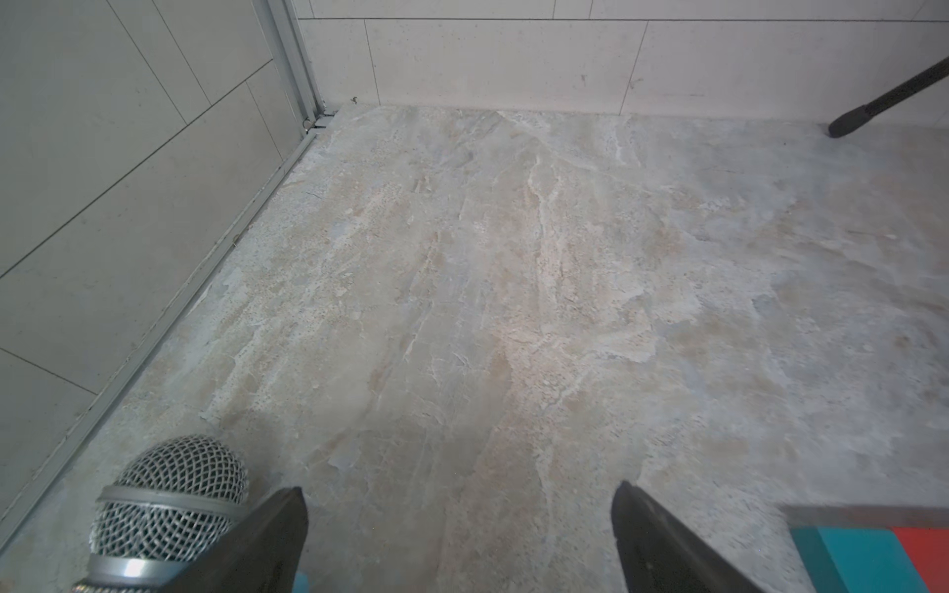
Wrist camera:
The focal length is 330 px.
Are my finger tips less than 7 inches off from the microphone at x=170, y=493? yes
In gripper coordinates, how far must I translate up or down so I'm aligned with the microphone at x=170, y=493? 0.8 inches down
